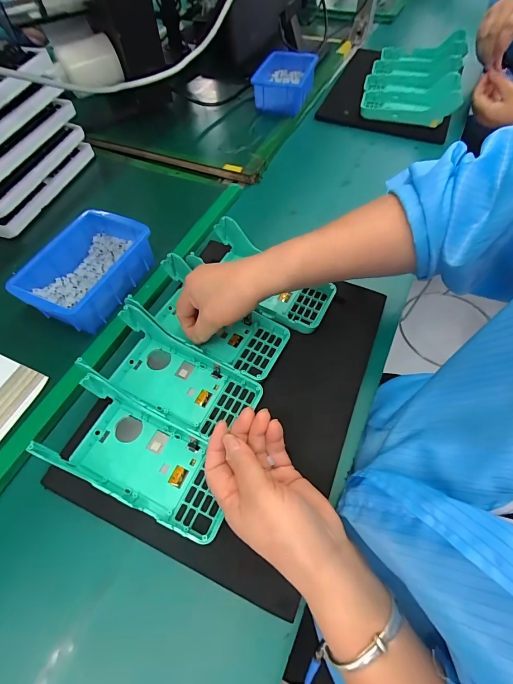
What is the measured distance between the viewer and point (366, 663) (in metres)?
0.200

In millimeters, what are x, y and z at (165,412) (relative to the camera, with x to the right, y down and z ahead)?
(-93, 71, 332)

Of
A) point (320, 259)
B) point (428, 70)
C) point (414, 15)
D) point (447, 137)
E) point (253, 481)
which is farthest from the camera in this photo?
point (414, 15)

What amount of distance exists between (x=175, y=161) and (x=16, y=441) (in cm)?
49.3

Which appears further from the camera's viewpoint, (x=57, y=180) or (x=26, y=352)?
(x=57, y=180)

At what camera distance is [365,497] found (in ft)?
0.784

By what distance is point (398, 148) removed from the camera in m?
0.589

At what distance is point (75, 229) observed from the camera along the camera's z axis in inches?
16.08

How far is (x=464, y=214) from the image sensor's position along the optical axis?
10.58 inches

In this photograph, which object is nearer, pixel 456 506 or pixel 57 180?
pixel 456 506

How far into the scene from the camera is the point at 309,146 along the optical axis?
23.47 inches

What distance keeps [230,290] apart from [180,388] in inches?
4.75

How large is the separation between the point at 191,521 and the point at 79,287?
0.972 ft

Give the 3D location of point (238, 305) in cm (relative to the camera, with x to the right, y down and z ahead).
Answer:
(-1.7, -3.4, 31.0)

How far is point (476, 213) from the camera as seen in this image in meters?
0.268

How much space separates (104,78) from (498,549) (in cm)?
82.1

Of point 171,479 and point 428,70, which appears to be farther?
point 428,70

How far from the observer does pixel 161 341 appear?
37.4cm

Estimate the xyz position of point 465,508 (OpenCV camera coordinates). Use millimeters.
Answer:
(106, 85, 166)

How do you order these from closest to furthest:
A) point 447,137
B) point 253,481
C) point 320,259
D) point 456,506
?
point 456,506
point 253,481
point 320,259
point 447,137

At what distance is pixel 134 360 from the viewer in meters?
0.364

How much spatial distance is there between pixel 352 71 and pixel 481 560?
96.5 cm

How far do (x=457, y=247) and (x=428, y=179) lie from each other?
62mm
